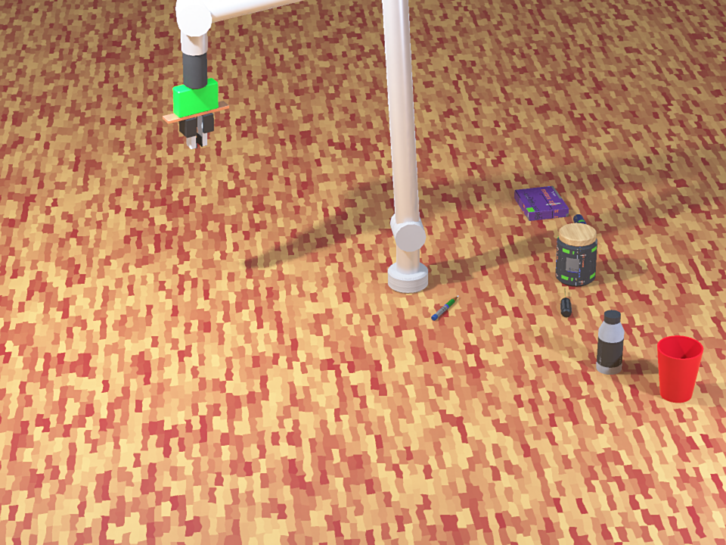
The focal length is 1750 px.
Say which is nearer to the lens: the pencil at pixel column 443, row 309 or point column 415, row 35. Tell me briefly. Should be the pencil at pixel column 443, row 309.
What's the camera's distance to the screwdriver at pixel column 566, row 306? Roughly is fine. Tell me briefly. 11 ft, roughly.
Less than 16 ft between the lens and the box at pixel column 541, row 203? yep
What's the z-distance of the jar at pixel column 576, row 254 from the camera? Roughly is fine. Tell me briefly. 11 ft.
